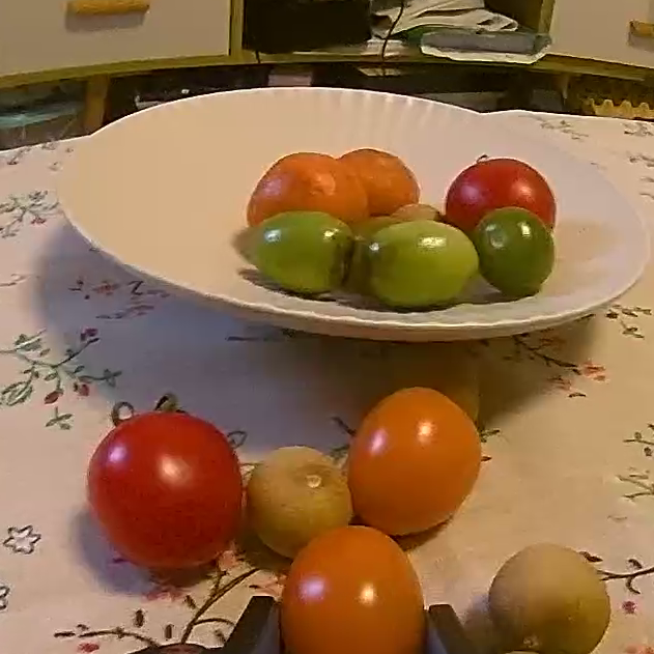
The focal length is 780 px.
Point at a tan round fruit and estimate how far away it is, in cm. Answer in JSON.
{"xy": [547, 600], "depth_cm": 15.3}
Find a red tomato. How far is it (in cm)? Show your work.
Pixel: (164, 488)
Opposite edges: (155, 411), (176, 576)
Size in the image = sqrt((176 - 155)^2 + (576 - 411)^2) = 166 px
True size ≈ 3.8 cm
Distance from the camera = focal length * true size / size in the image = 780 * 3.8 / 166 = 17.9 cm
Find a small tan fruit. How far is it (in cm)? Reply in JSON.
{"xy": [299, 502], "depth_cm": 17.4}
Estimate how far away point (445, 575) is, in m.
0.18
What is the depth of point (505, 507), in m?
0.20
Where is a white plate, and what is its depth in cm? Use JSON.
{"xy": [167, 201], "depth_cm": 27.2}
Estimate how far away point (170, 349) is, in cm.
23.9
